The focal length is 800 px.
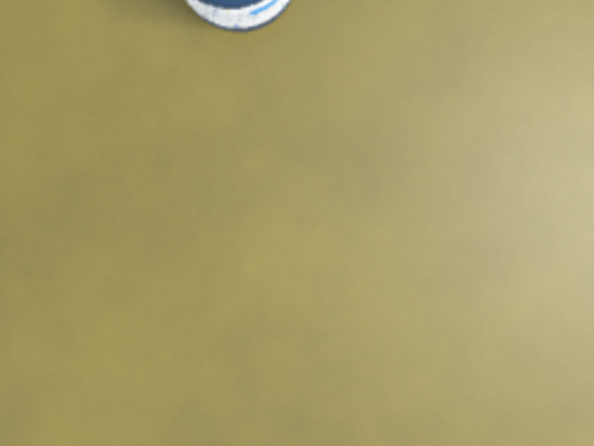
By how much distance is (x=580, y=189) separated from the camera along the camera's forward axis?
0.361 meters

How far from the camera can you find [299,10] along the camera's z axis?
0.350 meters

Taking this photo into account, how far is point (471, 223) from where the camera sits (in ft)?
1.188

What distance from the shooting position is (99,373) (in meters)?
0.366

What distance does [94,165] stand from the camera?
356 millimetres

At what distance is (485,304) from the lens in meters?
0.366

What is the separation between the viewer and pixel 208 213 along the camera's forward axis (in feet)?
1.178

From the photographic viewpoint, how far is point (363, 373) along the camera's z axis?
36.8 cm
